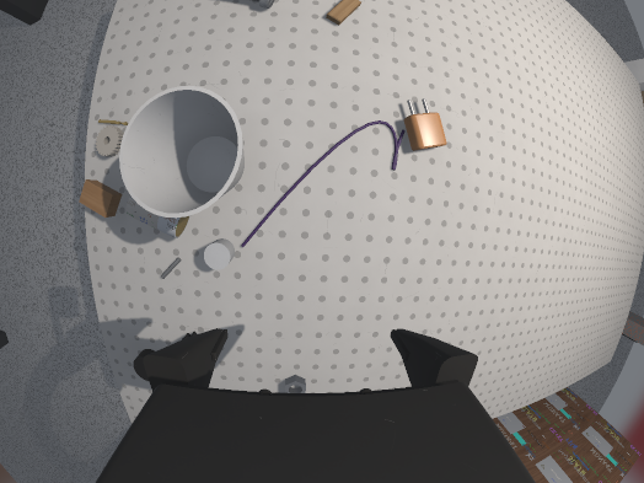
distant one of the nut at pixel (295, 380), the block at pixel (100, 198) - The nut
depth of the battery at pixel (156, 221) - 226mm
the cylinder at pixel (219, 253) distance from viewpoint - 247mm
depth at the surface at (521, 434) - 501mm
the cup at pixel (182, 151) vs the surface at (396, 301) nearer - The cup at pixel (182, 151)
